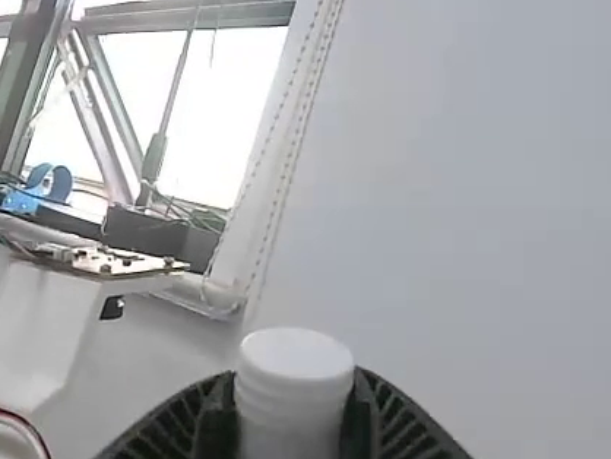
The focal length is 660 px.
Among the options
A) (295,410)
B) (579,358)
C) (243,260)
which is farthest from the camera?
(243,260)

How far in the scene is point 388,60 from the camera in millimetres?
562

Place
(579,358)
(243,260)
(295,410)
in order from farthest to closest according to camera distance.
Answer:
(243,260) → (579,358) → (295,410)

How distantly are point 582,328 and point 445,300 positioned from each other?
0.331 ft

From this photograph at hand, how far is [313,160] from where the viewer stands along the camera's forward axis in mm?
593

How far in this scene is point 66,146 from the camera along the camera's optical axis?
1.038m

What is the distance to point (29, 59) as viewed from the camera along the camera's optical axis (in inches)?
45.29

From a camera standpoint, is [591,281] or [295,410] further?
[591,281]

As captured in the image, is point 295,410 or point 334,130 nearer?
point 295,410

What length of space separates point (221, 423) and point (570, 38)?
449 millimetres

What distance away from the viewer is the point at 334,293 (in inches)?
22.03

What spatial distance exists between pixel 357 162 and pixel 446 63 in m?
0.108

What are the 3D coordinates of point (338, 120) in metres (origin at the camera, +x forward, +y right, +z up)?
(0.582, 0.029, 0.096)

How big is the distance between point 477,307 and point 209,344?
27.0cm

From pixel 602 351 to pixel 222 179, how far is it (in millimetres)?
524

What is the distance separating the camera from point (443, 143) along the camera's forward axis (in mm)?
521

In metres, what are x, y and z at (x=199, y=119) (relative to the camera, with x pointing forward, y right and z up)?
(0.868, -0.138, 0.143)

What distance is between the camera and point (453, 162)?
1.685ft

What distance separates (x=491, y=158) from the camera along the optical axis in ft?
1.629

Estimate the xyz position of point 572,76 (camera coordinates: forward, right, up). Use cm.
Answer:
(46.9, 19.0, 10.9)

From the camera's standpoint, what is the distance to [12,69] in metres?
1.147

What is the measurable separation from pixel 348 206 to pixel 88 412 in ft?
1.244

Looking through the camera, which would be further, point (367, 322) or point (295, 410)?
point (367, 322)
